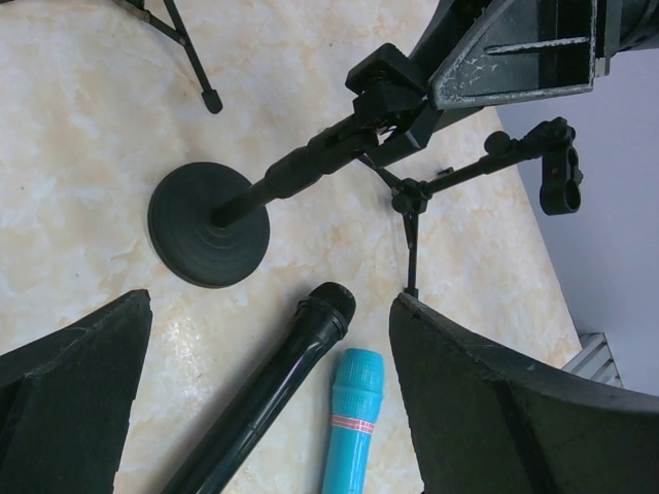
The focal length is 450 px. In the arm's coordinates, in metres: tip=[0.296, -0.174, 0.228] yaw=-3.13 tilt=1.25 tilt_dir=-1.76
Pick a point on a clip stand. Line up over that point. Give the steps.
Clip stand: pixel (548, 143)
Going straight down, the gripper lands at: (113, 354)
Offset right in the picture ≈ 0.293 m
Offset up in the picture ≈ 0.171 m
Picture right, in the arm's axes = (cos(yaw), sin(yaw)) = (cos(-3.13), sin(-3.13)) = (-1.000, -0.012)
Picture up, in the arm's axes = (-sin(yaw), cos(yaw)) = (0.012, -1.000)
Move = offset right · picture right + offset up · picture up = 0.293 · (-1.000, -0.012) + 0.171 · (0.012, -1.000) = (-0.291, -0.175) m
New position = tip + move = (0.296, -0.174) + (-0.291, -0.175) = (0.005, -0.349) m
Distance to move = √((-0.291)² + (-0.175)²) = 0.340 m
Lined up already (within 0.02 m)? 0.340 ≥ 0.02, so no
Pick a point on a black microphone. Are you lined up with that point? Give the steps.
Black microphone: pixel (326, 309)
Going straight down, the gripper lands at: (113, 354)
Offset right in the picture ≈ 0.164 m
Offset up in the picture ≈ 0.042 m
Picture right, in the arm's axes = (cos(yaw), sin(yaw)) = (cos(-3.13), sin(-3.13)) = (-1.000, -0.012)
Picture up, in the arm's axes = (-sin(yaw), cos(yaw)) = (0.012, -1.000)
Move = offset right · picture right + offset up · picture up = 0.164 · (-1.000, -0.012) + 0.042 · (0.012, -1.000) = (-0.163, -0.044) m
New position = tip + move = (0.296, -0.174) + (-0.163, -0.044) = (0.133, -0.218) m
Distance to move = √((-0.163)² + (-0.044)²) = 0.169 m
Lined up (within 0.02 m)? 0.169 ≥ 0.02, so no
